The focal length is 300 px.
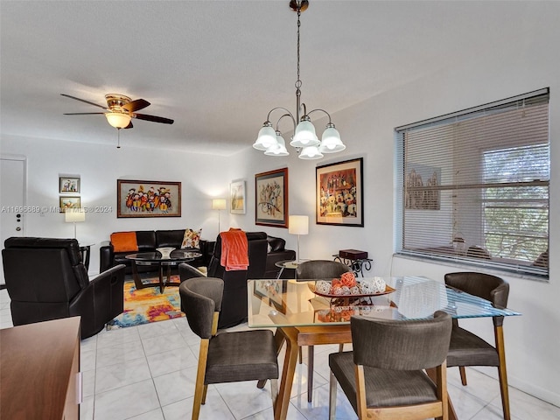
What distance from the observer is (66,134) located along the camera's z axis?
507 centimetres

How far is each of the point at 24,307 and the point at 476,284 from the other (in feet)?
12.5

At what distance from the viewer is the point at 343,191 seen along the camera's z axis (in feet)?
12.4

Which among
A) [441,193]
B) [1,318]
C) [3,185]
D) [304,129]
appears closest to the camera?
[304,129]

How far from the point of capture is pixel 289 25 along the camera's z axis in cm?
208

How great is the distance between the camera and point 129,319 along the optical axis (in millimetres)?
3441

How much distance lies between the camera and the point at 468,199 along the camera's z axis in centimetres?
260

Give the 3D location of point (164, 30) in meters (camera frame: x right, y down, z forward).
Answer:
(-0.82, -1.28, 2.13)

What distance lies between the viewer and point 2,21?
2.01 meters

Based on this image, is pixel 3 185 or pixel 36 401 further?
pixel 3 185

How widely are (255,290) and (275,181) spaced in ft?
10.7

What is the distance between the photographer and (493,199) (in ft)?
7.93

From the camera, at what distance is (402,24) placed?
2070 millimetres

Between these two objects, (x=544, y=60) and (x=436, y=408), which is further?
(x=544, y=60)

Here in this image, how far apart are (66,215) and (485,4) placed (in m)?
6.01

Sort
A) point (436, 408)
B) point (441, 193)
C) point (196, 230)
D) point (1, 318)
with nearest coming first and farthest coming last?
point (436, 408) < point (441, 193) < point (1, 318) < point (196, 230)

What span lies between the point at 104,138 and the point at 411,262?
17.8ft

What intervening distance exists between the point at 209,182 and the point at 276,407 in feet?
18.9

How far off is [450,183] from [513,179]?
500mm

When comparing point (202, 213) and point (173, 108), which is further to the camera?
point (202, 213)

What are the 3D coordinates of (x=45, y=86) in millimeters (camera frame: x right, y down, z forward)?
(-2410, -1270, 3076)

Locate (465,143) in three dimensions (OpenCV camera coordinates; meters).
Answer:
(1.63, -0.59, 2.63)

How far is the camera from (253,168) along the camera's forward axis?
6051 millimetres
